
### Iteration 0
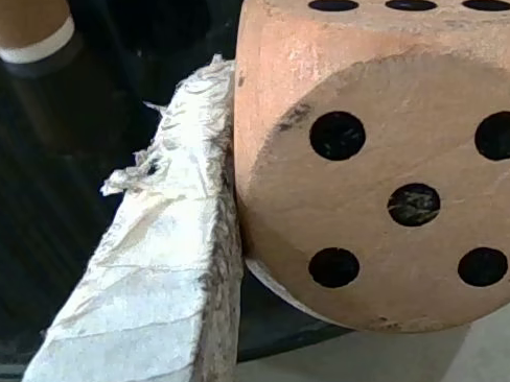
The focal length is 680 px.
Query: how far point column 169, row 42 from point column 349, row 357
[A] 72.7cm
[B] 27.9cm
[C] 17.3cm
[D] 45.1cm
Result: D
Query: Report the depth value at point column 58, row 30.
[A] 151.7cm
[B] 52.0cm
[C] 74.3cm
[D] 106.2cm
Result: B

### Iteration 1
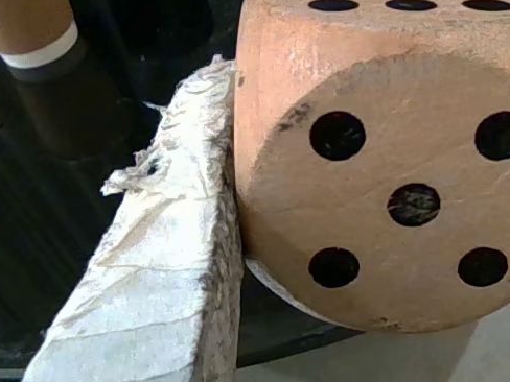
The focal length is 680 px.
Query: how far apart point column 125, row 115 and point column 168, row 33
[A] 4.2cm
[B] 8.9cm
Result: B
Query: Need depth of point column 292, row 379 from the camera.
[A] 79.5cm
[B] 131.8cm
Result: A
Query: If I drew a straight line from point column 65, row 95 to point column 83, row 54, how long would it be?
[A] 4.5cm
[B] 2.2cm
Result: A

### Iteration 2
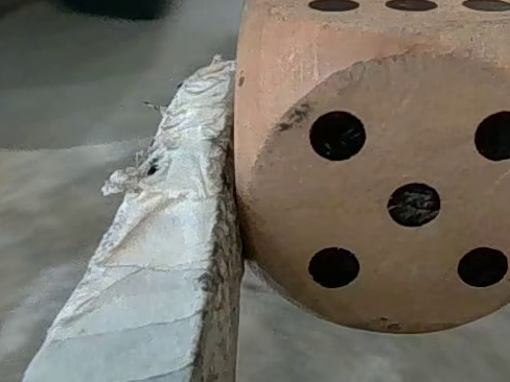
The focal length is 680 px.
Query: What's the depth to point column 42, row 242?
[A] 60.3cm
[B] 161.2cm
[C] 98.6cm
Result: C
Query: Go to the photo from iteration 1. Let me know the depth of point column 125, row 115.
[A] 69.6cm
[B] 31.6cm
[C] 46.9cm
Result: C
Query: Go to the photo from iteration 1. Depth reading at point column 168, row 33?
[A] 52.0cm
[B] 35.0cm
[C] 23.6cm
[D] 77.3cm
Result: A
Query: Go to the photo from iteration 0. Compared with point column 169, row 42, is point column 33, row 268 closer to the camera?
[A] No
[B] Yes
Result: B
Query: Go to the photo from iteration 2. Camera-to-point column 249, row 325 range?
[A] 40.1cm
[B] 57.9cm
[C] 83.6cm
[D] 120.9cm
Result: C
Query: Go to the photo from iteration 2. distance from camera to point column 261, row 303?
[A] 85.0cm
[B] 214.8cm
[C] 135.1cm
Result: A
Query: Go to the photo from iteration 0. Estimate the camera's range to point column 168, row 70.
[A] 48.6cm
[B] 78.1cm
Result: A
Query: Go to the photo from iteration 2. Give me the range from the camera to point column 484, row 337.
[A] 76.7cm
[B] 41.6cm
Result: A
